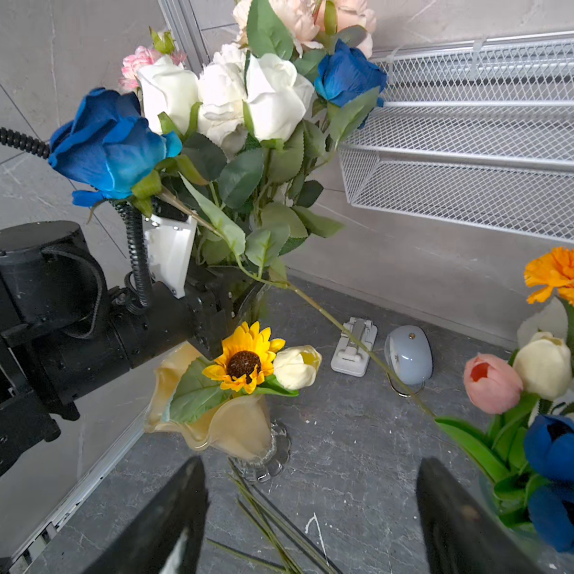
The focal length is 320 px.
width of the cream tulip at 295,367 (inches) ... 1.5
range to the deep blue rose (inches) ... 6.7
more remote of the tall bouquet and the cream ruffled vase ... cream ruffled vase
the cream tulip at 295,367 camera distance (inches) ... 10.6
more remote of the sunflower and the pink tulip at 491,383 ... sunflower
